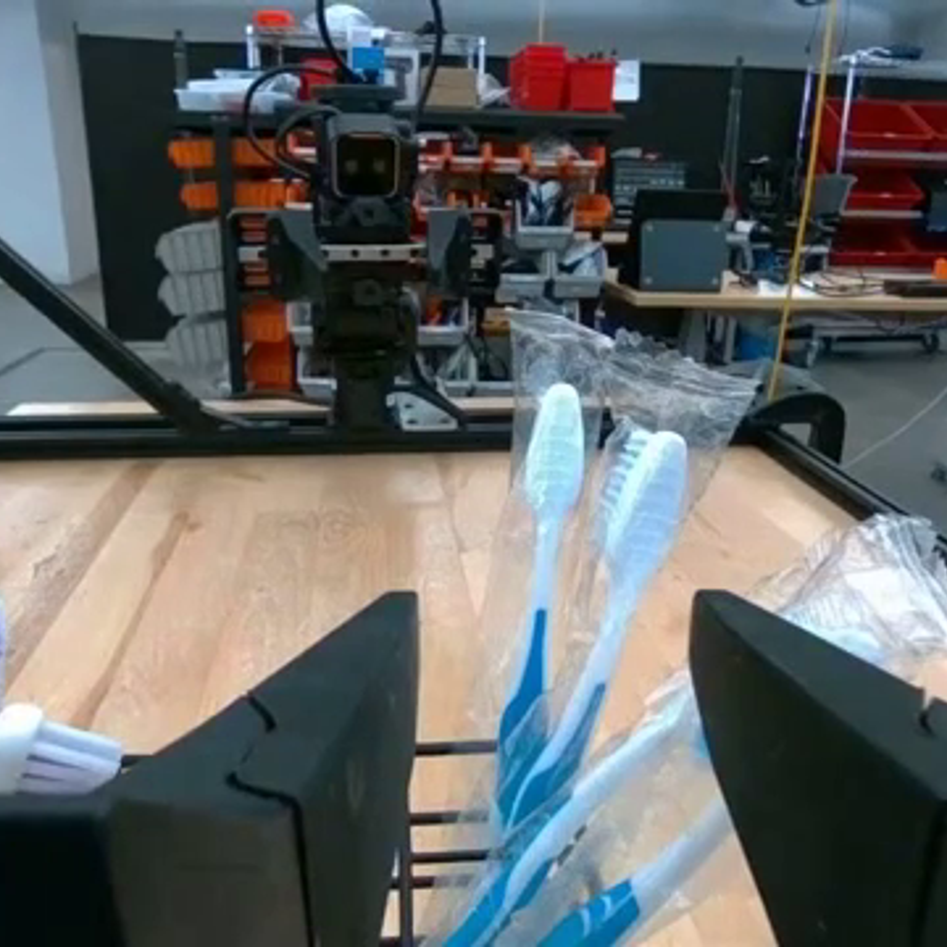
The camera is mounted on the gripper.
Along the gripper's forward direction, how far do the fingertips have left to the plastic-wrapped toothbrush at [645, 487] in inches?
It's 2.0 in.
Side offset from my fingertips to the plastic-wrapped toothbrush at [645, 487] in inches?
About 0.8 in right, I think.
